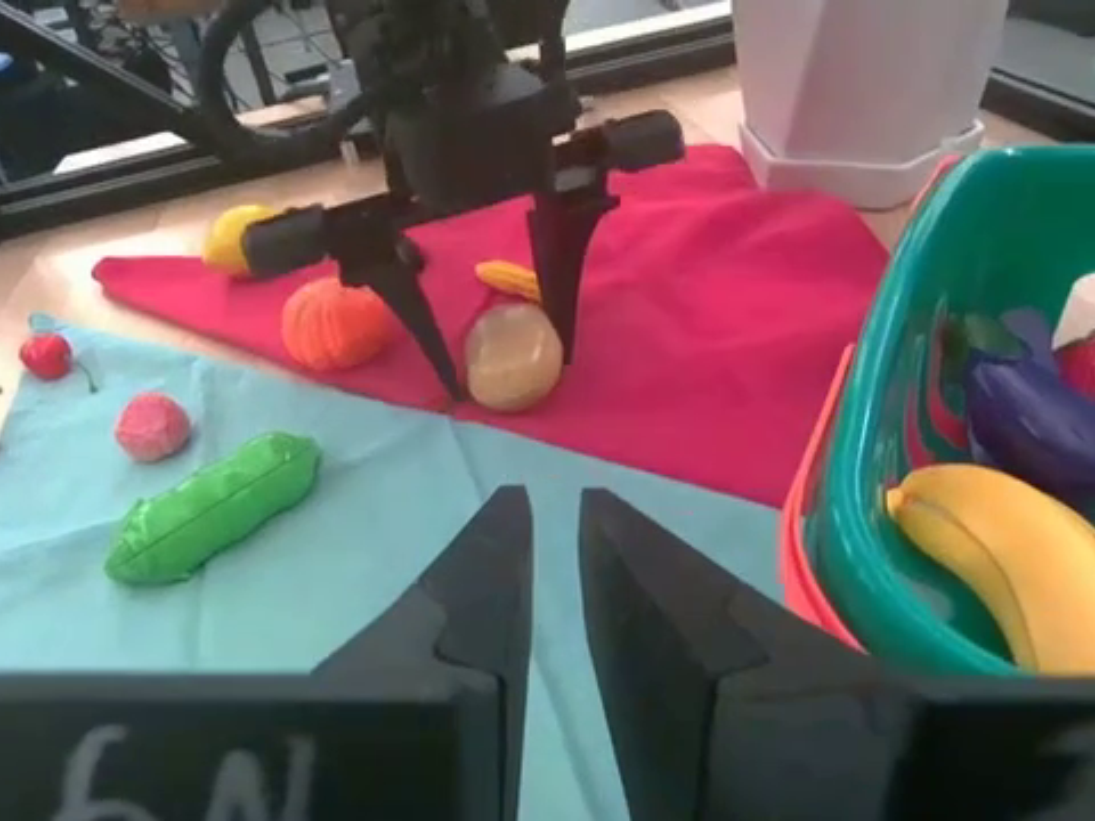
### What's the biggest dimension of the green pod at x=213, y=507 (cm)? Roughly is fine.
Roughly 9 centimetres.

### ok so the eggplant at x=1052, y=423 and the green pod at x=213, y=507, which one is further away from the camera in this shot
The green pod.

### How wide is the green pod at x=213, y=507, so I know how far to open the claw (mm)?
Roughly 32 millimetres.

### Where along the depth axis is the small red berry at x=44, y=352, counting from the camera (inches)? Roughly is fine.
Roughly 16 inches.

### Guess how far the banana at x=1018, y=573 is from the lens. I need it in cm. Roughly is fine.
Roughly 20 centimetres.

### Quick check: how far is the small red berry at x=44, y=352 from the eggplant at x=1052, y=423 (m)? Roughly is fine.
Roughly 0.46 metres.

